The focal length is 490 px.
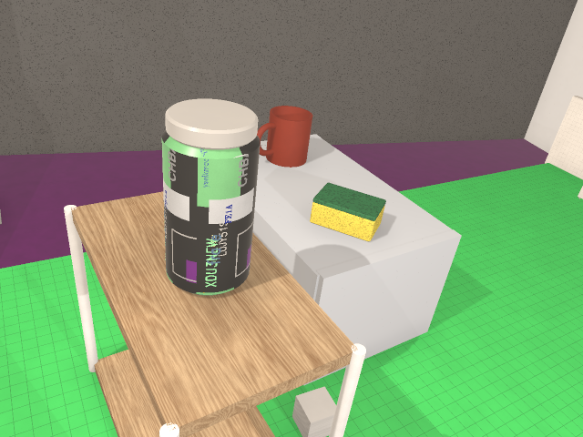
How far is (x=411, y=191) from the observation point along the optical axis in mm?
1185

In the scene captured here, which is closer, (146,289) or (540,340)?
(146,289)

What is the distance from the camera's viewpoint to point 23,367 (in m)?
0.638

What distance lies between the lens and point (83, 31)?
7.976 feet

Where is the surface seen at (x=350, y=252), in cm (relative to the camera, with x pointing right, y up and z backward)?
(7.4, -4.3, -61.4)

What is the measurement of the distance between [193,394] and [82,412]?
33.2 cm

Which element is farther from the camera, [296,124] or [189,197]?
[296,124]

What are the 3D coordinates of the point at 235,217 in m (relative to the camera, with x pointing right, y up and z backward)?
(-0.044, 0.001, -0.386)

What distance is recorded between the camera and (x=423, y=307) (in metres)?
0.726

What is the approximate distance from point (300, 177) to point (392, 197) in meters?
0.146

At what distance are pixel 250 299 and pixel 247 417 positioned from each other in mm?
240

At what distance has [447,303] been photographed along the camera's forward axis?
0.841m

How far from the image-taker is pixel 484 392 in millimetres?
684

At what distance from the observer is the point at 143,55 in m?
2.580

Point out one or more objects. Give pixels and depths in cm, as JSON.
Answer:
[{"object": "jar", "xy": [209, 194], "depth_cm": 36.6}, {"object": "mug", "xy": [287, 136], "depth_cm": 77.2}, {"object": "sponge", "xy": [347, 211], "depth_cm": 63.0}, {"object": "block", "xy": [314, 412], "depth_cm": 58.0}]

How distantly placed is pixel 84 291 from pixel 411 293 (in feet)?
1.397

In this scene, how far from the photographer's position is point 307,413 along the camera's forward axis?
578 mm
